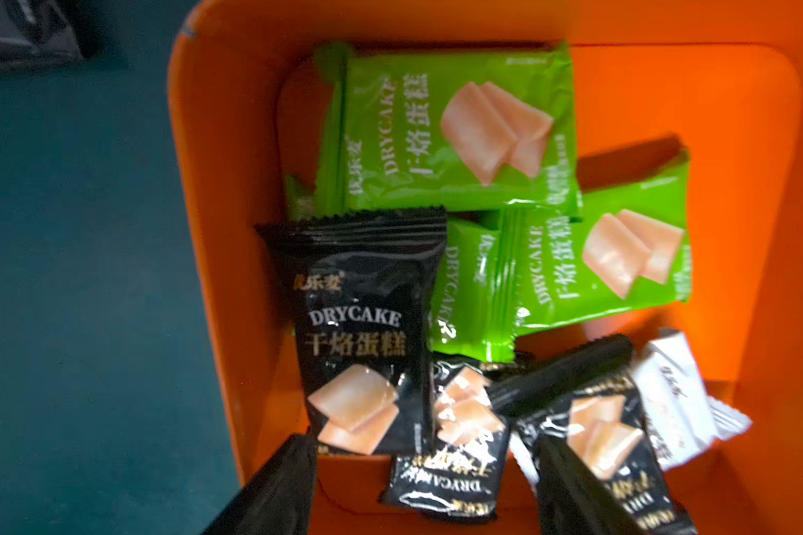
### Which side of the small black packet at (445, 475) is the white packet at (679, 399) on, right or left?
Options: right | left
right

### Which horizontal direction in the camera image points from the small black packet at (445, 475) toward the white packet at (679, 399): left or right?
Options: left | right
right

